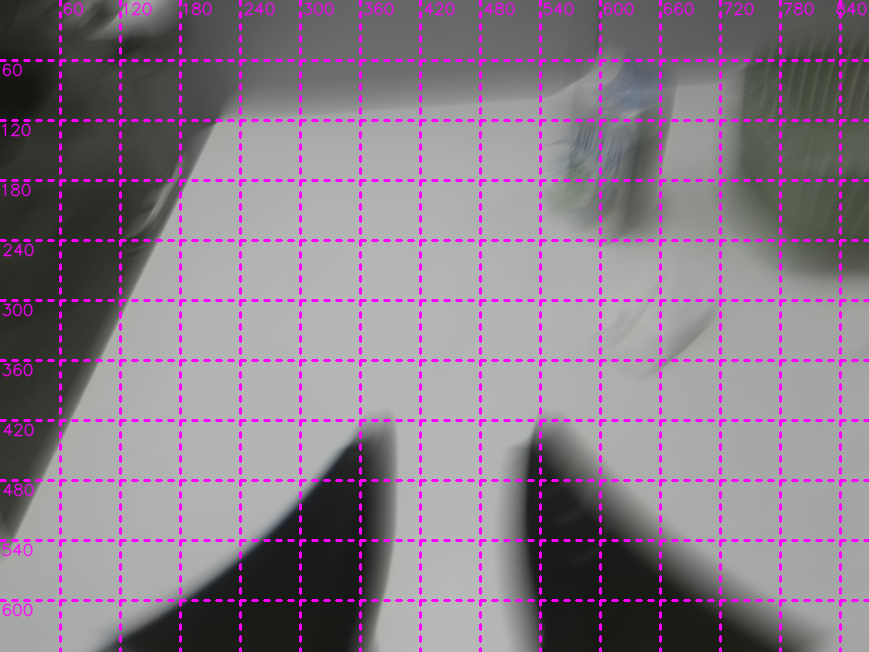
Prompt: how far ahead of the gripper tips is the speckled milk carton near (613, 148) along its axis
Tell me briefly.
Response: Roughly 36 cm.

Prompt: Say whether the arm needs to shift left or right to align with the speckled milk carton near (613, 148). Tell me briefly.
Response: right

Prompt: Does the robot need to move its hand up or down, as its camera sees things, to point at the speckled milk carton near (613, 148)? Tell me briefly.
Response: Shift up, then it points at the speckled milk carton near (613, 148).

